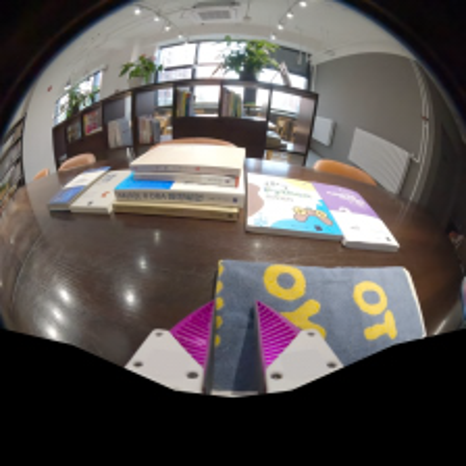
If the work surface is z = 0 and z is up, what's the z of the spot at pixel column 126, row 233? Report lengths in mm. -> 0 millimetres
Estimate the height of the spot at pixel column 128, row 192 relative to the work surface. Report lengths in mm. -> 45 millimetres
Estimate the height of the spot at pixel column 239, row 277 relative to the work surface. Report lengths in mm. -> 18 millimetres
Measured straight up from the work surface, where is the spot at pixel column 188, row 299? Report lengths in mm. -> 0 millimetres
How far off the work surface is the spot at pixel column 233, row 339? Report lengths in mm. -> 18 millimetres
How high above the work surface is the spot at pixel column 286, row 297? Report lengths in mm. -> 16 millimetres
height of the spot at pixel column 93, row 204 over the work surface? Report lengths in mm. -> 17 millimetres
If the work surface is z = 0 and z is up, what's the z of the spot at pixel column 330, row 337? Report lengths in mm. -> 15 millimetres
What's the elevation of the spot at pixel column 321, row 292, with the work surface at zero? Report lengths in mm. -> 16 millimetres
